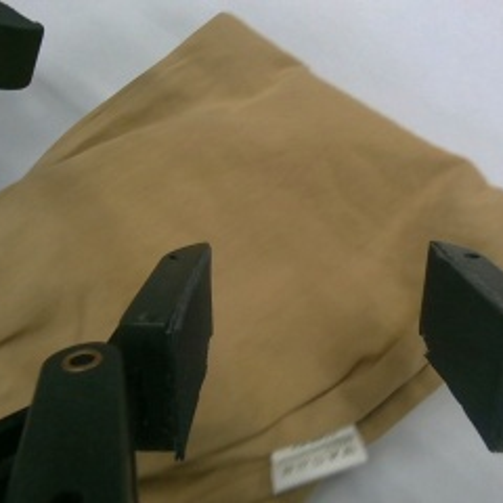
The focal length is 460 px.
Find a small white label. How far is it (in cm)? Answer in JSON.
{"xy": [315, 460], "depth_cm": 12.2}
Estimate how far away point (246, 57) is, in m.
0.219
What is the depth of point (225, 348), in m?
0.144
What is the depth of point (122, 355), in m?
0.070
